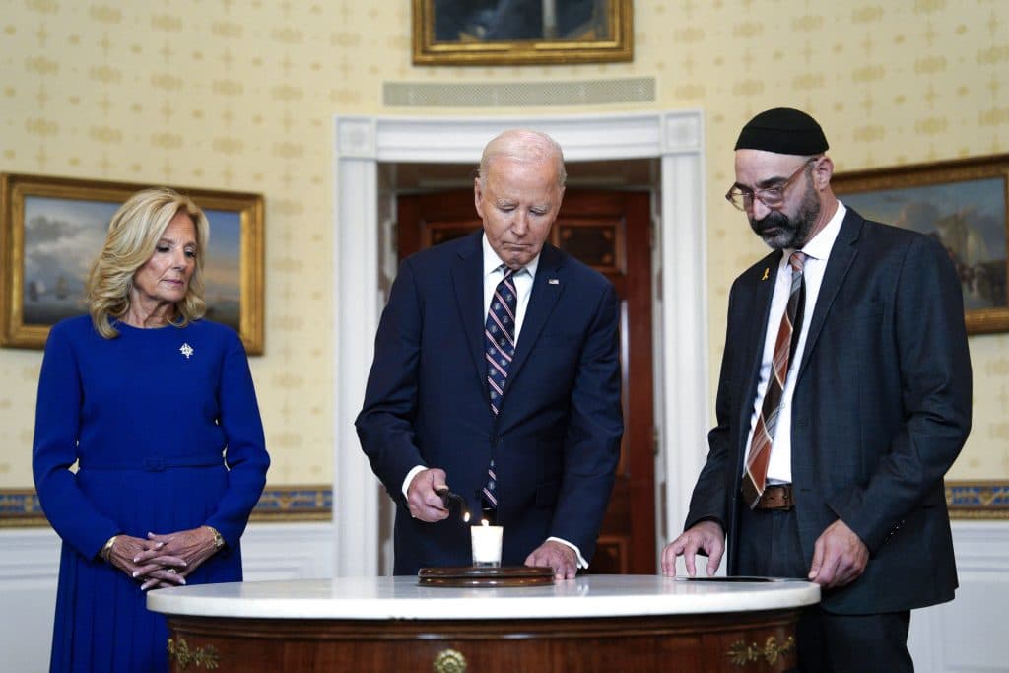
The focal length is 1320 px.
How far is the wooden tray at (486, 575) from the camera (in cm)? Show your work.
Edges: (417, 577), (555, 577)
True span ≈ 28.6 cm
Span in pixels = 555 - 417 = 138 px
Depth = focal length * true span / span in pixels = 1320 * 28.6 / 138 = 273.6 cm
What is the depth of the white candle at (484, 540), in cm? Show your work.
Edges: (485, 519), (485, 567)
True span ≈ 10.4 cm
Span in pixels = 567 - 519 = 48 px
Depth = focal length * true span / span in pixels = 1320 * 10.4 / 48 = 286.0 cm
